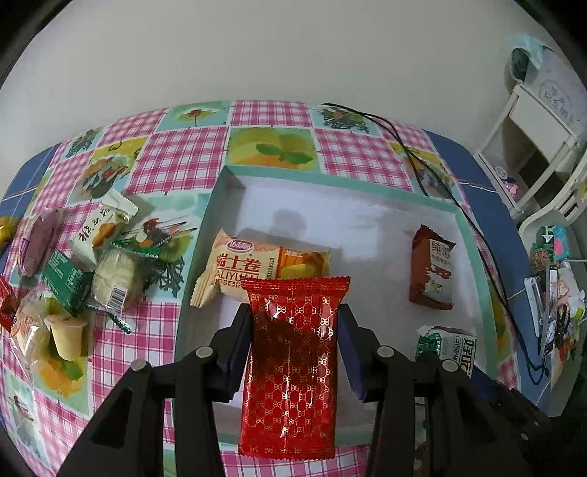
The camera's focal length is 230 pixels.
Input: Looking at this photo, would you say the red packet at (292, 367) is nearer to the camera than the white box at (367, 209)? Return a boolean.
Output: true
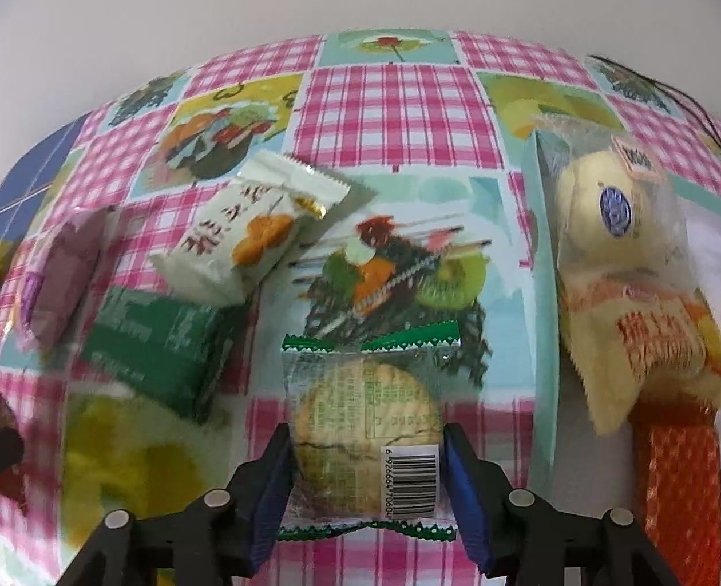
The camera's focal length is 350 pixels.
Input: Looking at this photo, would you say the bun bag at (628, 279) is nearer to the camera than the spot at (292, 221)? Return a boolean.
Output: true
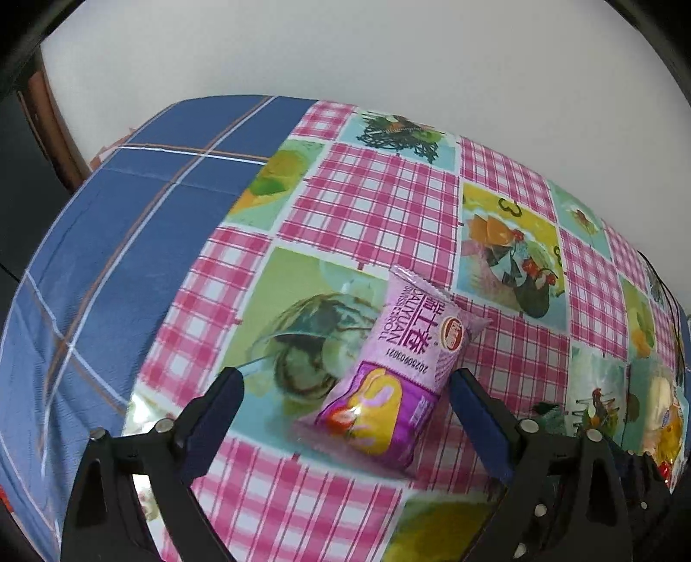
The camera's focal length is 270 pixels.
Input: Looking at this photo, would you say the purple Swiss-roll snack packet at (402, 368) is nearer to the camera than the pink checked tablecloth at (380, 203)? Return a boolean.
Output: true
